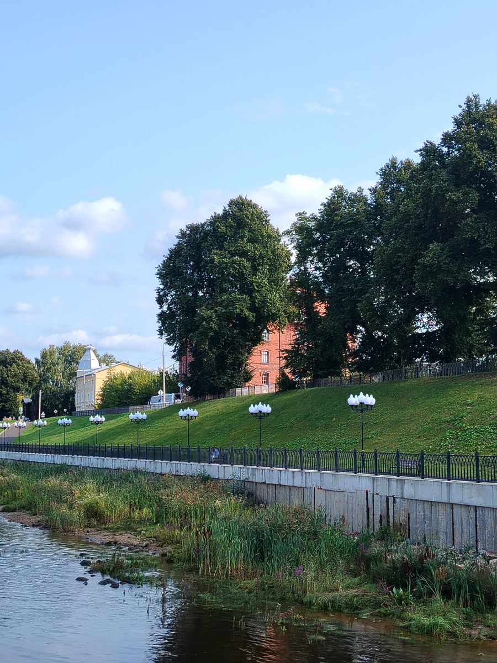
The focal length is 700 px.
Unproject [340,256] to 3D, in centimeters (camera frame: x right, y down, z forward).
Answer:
(682, -552, 5131)

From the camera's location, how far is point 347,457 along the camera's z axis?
24297 millimetres

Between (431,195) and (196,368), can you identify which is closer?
(431,195)

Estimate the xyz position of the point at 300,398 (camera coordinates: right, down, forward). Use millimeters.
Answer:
(3718, 4831, 50094)

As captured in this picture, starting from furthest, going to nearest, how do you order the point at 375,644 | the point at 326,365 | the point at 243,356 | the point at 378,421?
the point at 243,356, the point at 326,365, the point at 378,421, the point at 375,644

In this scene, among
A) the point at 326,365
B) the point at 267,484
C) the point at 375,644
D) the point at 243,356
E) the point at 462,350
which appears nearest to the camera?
the point at 375,644

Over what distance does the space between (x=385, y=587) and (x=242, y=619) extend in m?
3.22

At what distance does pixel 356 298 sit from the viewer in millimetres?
47625

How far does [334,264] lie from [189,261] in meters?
18.3

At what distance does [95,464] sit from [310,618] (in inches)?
1155

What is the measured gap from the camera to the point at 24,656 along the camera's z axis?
42.0 feet

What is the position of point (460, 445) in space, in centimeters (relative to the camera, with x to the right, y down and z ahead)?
(891, 480, 2927)

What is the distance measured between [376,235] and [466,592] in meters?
37.5

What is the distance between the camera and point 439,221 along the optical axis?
3962 cm

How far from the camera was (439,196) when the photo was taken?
38188mm

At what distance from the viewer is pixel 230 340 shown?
64.1 metres

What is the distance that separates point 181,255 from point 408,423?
3645 cm

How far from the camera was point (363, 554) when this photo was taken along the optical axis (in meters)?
17.0

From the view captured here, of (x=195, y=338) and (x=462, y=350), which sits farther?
(x=195, y=338)

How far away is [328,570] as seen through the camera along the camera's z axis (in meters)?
16.5

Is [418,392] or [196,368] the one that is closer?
[418,392]

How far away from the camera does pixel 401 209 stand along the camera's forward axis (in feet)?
136

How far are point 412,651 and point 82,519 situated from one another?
17681mm
